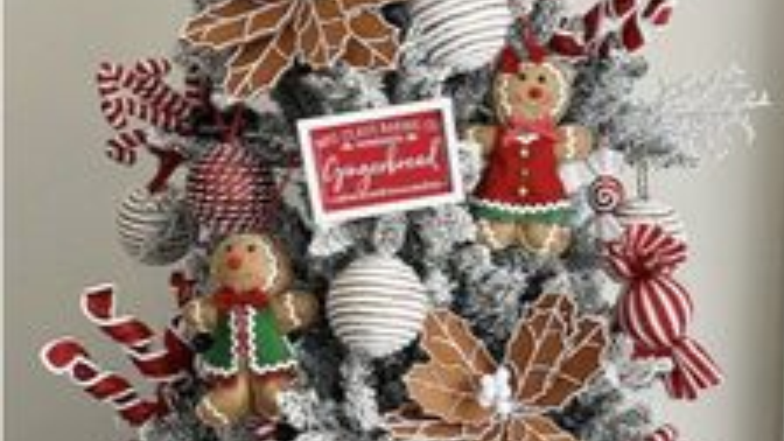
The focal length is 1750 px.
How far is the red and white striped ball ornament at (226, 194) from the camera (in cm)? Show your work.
Edge pixels: (233, 140), (233, 233)
True size ≈ 7.5 cm
Apparent size = 233 - 140 = 93 px
Distance = focal length * true size / apparent size = 1750 * 7.5 / 93 = 141.1 cm
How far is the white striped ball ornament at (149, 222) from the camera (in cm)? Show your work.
Edge pixels: (162, 190), (162, 267)
True size ≈ 6.6 cm
Apparent size = 267 - 190 = 77 px
Distance = focal length * true size / apparent size = 1750 * 6.6 / 77 = 150.0 cm
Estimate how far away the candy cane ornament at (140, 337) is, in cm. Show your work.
Edge pixels: (92, 286), (183, 377)
True size ≈ 10.7 cm
Apparent size = sqrt((183 - 92)^2 + (377 - 286)^2) = 129 px
Distance = focal length * true size / apparent size = 1750 * 10.7 / 129 = 145.2 cm
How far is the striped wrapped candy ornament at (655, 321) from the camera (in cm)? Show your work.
Edge pixels: (633, 221), (681, 400)
True size ≈ 14.9 cm
Apparent size = sqrt((681 - 633)^2 + (400 - 221)^2) = 185 px
Distance = focal length * true size / apparent size = 1750 * 14.9 / 185 = 140.9 cm
